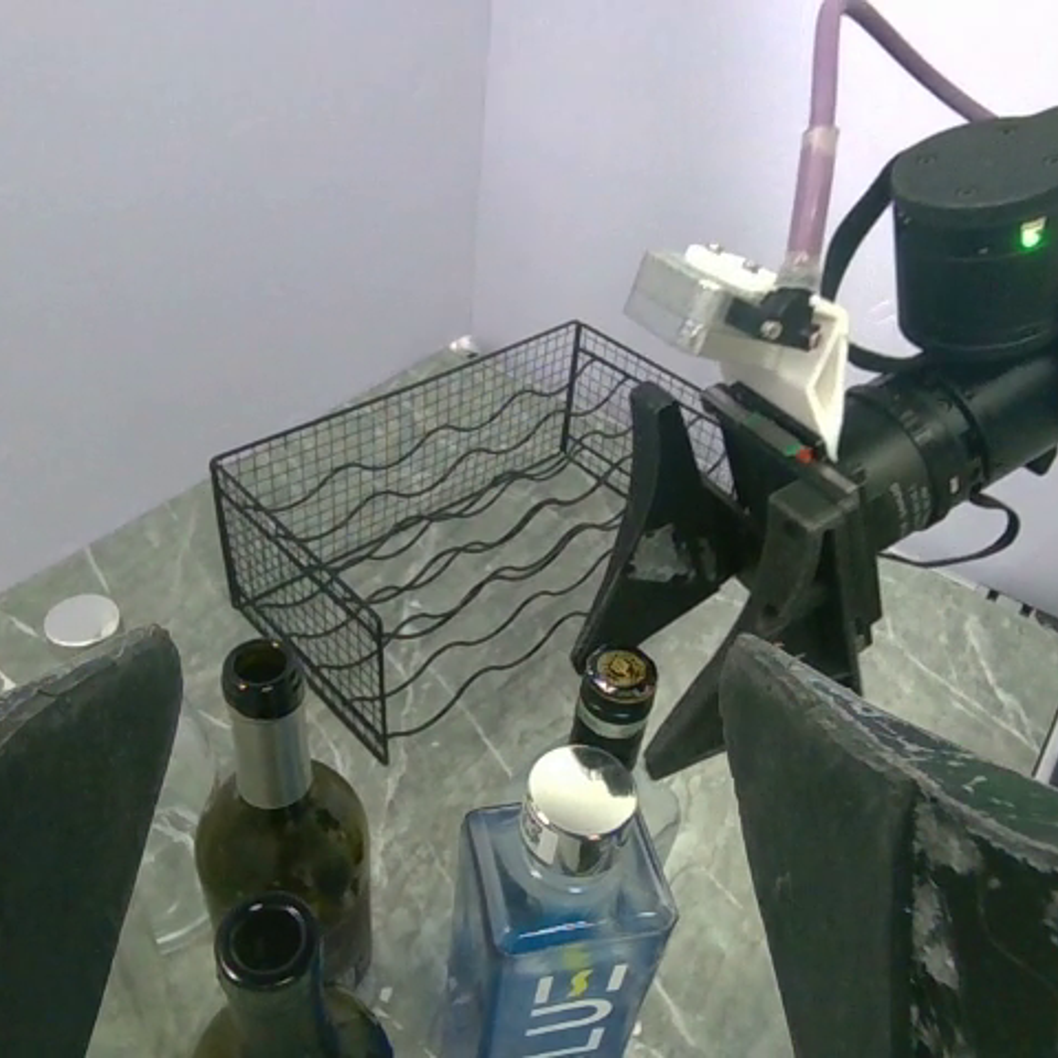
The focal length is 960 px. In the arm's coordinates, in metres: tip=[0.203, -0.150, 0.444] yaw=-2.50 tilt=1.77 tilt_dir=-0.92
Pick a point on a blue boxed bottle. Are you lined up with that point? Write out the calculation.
Blue boxed bottle: at (560, 891)
Going straight down, the gripper lands: below the picture
Offset right in the picture ≈ 0.042 m
Offset up in the picture ≈ 0.052 m
Picture right, in the arm's axes = (cos(yaw), sin(yaw)) = (cos(-2.50), sin(-2.50)) = (-0.801, -0.598)
Picture up, in the arm's axes = (-sin(yaw), cos(yaw)) = (0.598, -0.801)
Move = offset right × picture right + offset up × picture up = 0.042 × (-0.801, -0.598) + 0.052 × (0.598, -0.801) = (-0.003, -0.067) m
Goal = tip + move = (0.203, -0.150) + (-0.003, -0.067) = (0.200, -0.217) m
Distance to move = √((-0.003)² + (-0.067)²) = 0.067 m
Lined up (within 0.02 m)? 0.067 ≥ 0.02, so no
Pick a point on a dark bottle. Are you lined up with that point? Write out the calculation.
Dark bottle: at (283, 832)
Going straight down, the gripper lands: below the picture
Offset right in the picture ≈ -0.058 m
Offset up in the picture ≈ 0.113 m
Picture right, in the arm's axes = (cos(yaw), sin(yaw)) = (cos(-2.50), sin(-2.50)) = (-0.801, -0.598)
Picture up, in the arm's axes = (-sin(yaw), cos(yaw)) = (0.598, -0.801)
Move = offset right × picture right + offset up × picture up = -0.058 × (-0.801, -0.598) + 0.113 × (0.598, -0.801) = (0.114, -0.056) m
Goal = tip + move = (0.203, -0.150) + (0.114, -0.056) = (0.317, -0.206) m
Distance to move = √(0.114² + (-0.056)²) = 0.127 m
Lined up (within 0.02 m)? 0.127 ≥ 0.02, so no
